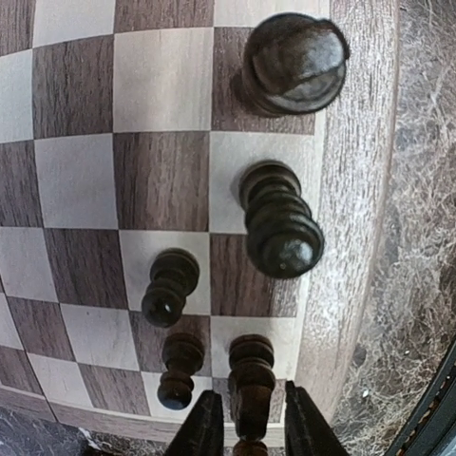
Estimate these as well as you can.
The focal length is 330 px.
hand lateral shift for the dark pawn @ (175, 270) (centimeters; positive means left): 2.3
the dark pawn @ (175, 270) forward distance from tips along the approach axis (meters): 0.018
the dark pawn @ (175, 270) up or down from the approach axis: up
